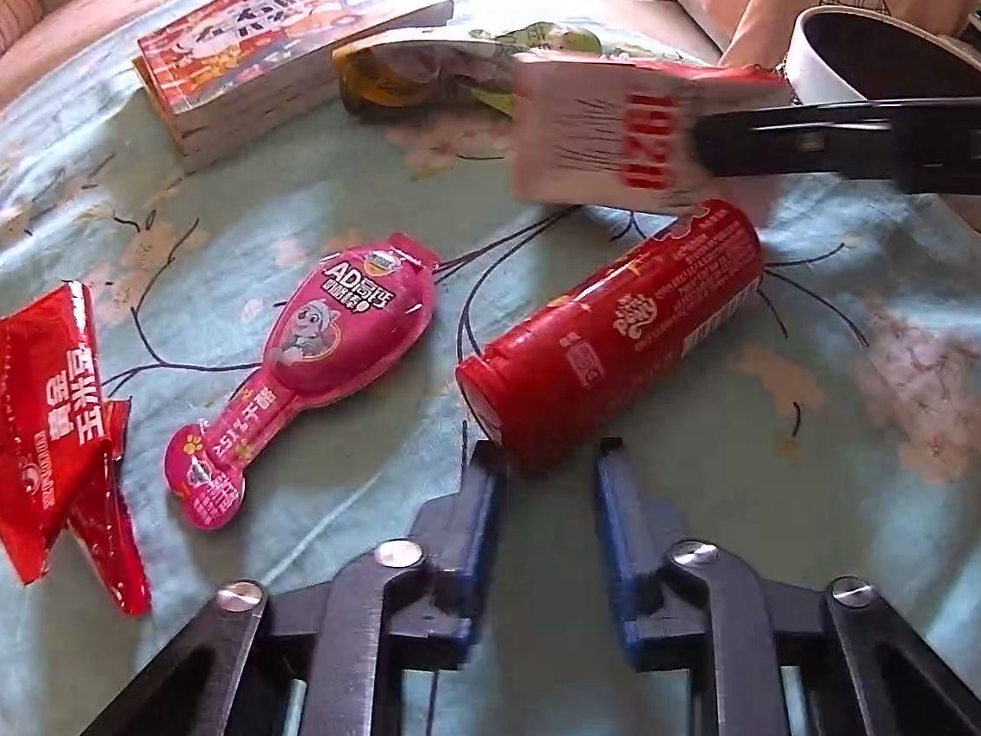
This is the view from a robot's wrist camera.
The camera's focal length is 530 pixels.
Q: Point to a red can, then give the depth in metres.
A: column 611, row 328, 0.121 metres
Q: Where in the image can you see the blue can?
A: There isn't a blue can in this view.
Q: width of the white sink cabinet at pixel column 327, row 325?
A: I can't see the white sink cabinet here.
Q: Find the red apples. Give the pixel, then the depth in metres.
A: I can't see the red apples here.
